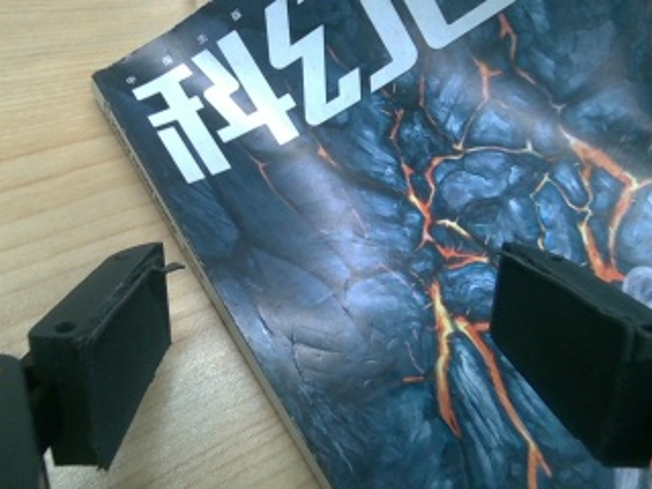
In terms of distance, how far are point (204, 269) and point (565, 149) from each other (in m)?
0.121

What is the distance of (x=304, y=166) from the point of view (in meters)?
0.141

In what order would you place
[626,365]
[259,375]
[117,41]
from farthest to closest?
[117,41] → [259,375] → [626,365]

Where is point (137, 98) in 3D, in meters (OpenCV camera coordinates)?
(-0.062, -0.048, 0.139)

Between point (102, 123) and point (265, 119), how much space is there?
0.054 meters

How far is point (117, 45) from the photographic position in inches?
6.32

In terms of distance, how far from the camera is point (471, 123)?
150mm

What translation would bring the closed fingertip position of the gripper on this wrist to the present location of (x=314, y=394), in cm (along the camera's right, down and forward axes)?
(-0.1, 2.9, -0.6)

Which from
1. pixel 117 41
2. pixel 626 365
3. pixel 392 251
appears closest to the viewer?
pixel 626 365

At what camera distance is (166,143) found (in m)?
0.133

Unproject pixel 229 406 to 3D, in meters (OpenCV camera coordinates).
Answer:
(-0.024, 0.040, 0.106)

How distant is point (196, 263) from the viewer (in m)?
0.119

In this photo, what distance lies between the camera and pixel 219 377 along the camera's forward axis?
0.109 meters

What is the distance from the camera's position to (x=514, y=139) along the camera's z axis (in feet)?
0.493

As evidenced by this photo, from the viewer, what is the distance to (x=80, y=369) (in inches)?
2.32

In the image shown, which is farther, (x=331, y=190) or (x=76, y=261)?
(x=331, y=190)

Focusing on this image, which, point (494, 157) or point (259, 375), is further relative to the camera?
point (494, 157)

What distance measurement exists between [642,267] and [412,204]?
74mm

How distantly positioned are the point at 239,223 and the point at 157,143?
0.037 m

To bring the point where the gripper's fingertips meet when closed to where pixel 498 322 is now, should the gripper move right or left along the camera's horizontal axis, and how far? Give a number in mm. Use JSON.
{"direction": "right", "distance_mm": 38}

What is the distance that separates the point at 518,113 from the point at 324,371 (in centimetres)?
10.6

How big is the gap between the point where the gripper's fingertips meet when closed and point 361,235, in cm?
2.5

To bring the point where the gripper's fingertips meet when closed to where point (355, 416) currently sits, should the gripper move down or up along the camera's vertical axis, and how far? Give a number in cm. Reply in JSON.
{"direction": "down", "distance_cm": 3.4}

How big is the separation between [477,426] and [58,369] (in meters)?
0.098

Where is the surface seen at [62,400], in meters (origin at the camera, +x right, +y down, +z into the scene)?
(-0.038, 0.022, 0.060)

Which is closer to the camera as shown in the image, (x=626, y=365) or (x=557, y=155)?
(x=626, y=365)

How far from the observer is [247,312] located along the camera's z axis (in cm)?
11.4
